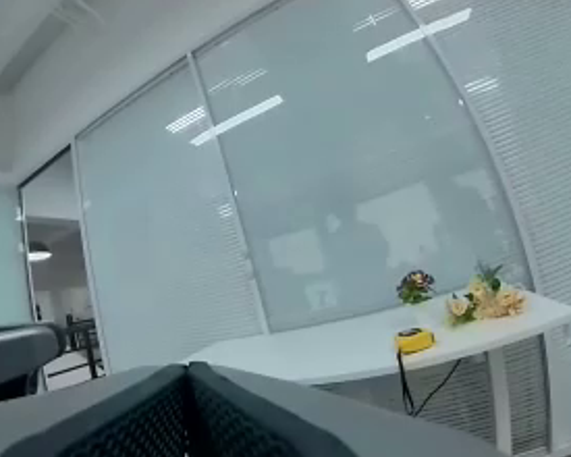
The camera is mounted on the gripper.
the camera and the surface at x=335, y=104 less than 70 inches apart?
Yes
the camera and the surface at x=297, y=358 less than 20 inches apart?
No
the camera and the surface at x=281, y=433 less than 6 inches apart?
Yes
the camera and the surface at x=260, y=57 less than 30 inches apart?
No
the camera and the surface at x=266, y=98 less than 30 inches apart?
No
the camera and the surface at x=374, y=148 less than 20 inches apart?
No
